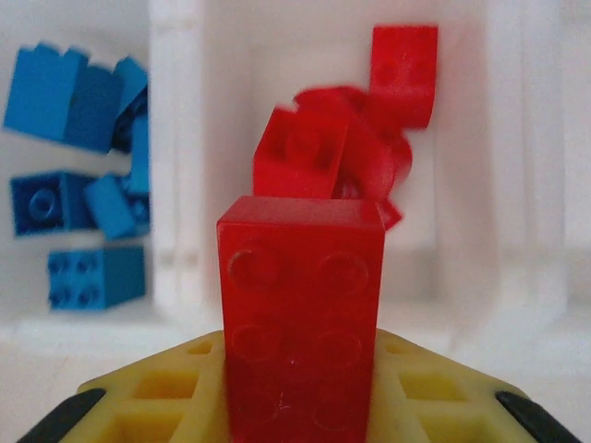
**Question:** In the camera's view, which way would the studs-up brick at (95, 279) need to slide to line up with the red lego at (300, 260): right or left?
**Answer:** right

**Question:** Adding atmospheric haze in post, where far objects fade toward gray, which of the red lego at (300, 260) or the studs-up brick at (95, 279) would fade more toward gray?
**Answer:** the studs-up brick

**Question:** To bring the camera into contact with one of the red lego at (300, 260) or the studs-up brick at (95, 279), which needs less travel?
**Answer:** the red lego

**Question:** Starting at the studs-up brick at (95, 279) in the picture, which direction, right or left, leads horizontally to the red lego at (300, 260)?
**Answer:** right

